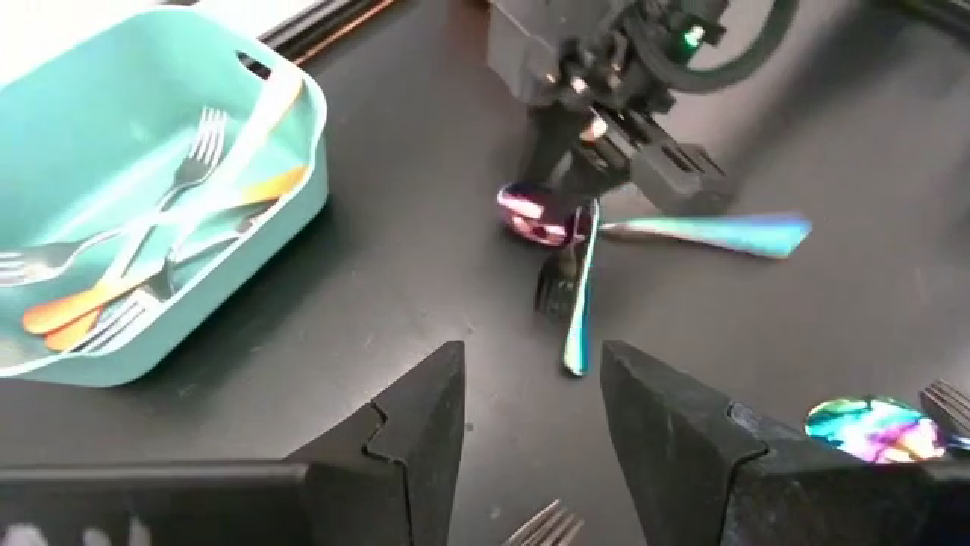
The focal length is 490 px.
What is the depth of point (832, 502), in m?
0.044
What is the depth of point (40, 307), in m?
0.270
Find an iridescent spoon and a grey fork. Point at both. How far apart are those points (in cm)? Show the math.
Iridescent spoon: at (876, 429), depth ≈ 28.4 cm
Grey fork: at (553, 525), depth ≈ 25.8 cm
Difference in the image plane ≈ 19.7 cm
Depth difference = 28.4 − 25.8 = 2.6 cm
Distance = √(difference in the image plane² + depth difference²) = √(19.7² + 2.6²) = 19.9 cm
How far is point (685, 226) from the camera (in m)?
0.345
